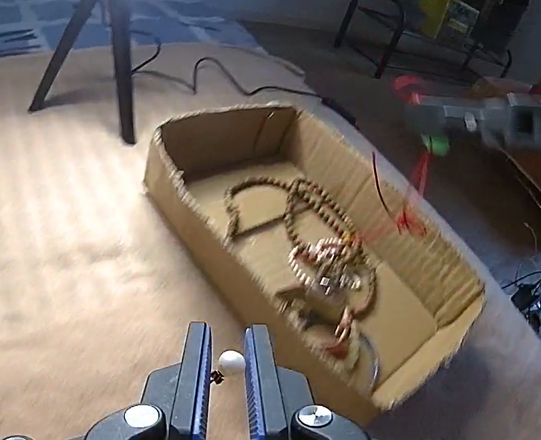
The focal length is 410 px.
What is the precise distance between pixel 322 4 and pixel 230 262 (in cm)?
208.3

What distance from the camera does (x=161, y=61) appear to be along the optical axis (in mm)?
527

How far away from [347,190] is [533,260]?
113.8 centimetres

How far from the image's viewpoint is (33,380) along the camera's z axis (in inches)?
7.83

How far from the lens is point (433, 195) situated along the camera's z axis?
1.203 meters

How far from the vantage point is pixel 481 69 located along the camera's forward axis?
9.068 feet

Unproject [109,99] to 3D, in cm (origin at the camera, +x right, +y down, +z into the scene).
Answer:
(-18.0, -13.9, 42.9)

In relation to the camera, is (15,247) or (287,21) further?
(287,21)

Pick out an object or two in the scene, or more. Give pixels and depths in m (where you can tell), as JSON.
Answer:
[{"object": "black tripod", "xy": [117, 31], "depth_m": 0.342}, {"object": "cardboard box", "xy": [457, 248]}]

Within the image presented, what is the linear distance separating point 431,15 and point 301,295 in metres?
2.127

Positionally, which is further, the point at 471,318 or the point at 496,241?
the point at 496,241

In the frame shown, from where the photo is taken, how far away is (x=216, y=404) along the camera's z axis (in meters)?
0.232

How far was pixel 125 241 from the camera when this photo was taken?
0.973 ft

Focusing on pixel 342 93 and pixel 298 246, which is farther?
pixel 342 93

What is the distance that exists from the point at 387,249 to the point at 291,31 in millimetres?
1818

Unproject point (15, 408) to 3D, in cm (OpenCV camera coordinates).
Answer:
(-14.2, 10.7, 18.3)

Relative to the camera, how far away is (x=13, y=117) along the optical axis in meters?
0.355

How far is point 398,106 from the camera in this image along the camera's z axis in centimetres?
162.5
